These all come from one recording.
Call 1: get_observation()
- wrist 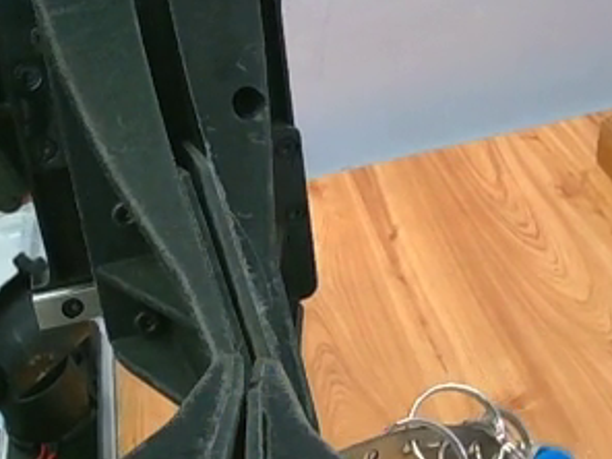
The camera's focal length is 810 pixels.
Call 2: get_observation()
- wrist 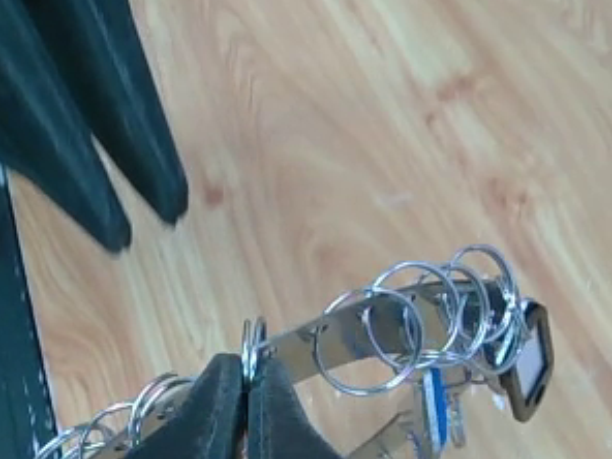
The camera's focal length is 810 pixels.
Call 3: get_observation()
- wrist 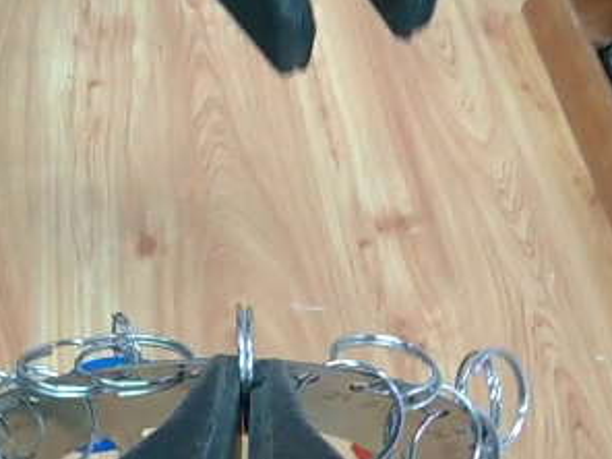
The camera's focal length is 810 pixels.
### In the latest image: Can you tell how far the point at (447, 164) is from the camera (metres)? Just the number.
0.594

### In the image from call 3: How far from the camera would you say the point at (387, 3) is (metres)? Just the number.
0.125

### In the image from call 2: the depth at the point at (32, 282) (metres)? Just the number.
0.446

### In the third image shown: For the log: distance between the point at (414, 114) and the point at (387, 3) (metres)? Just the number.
0.497

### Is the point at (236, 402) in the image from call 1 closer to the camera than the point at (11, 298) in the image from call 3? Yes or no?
yes

